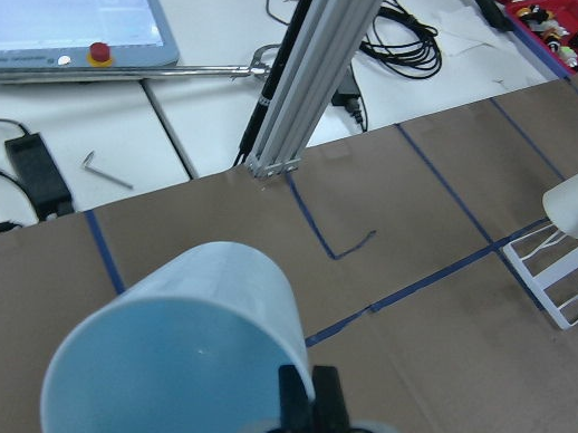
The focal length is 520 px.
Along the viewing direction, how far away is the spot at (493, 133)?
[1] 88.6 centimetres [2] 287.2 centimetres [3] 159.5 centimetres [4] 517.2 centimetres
1
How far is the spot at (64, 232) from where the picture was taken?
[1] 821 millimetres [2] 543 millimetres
2
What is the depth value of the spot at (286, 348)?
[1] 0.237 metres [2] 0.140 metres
2
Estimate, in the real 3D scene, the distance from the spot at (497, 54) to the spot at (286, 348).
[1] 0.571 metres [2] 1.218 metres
2
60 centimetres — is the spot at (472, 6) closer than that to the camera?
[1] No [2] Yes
1
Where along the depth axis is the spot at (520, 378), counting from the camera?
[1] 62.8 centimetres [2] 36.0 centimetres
1
